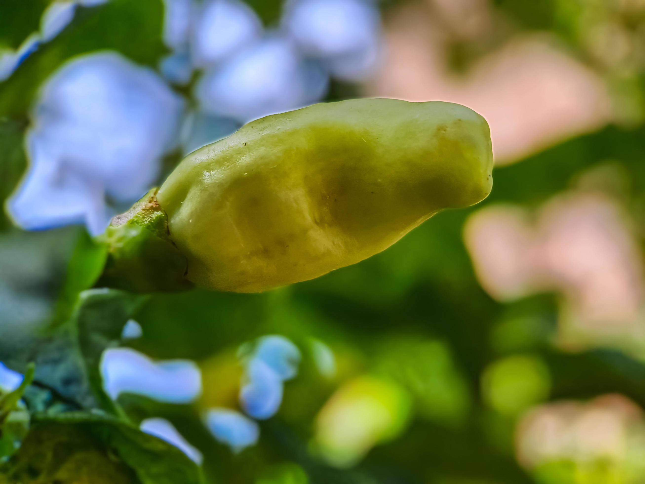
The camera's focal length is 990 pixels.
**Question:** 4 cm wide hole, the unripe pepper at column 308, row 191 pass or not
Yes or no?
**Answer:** yes

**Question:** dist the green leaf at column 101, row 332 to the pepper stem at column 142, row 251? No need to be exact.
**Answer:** 2 cm

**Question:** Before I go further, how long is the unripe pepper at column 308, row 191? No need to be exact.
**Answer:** 4 cm

